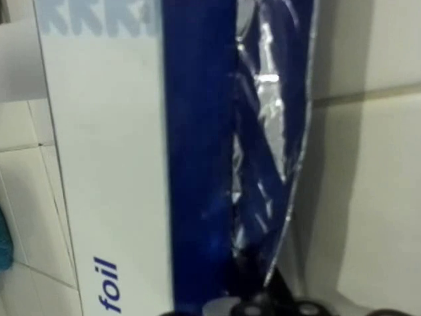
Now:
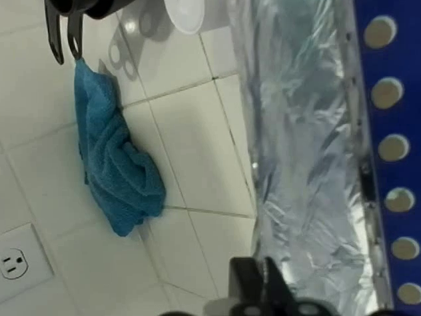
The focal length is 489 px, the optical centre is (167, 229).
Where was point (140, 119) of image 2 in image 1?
out of view
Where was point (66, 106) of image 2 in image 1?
out of view
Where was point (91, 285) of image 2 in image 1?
out of view
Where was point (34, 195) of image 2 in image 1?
out of view
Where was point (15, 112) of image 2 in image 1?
out of view
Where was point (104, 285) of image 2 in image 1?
out of view
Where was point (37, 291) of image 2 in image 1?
out of view
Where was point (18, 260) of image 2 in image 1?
out of view
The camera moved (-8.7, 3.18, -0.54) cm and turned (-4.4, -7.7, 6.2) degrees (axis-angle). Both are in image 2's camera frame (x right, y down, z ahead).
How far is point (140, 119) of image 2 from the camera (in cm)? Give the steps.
Match in image 1: out of view, so can't triangulate
Depth by eye ≈ 49.7 cm
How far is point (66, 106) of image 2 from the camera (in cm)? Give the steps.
Match in image 1: out of view, so can't triangulate
Depth by eye ≈ 57.9 cm
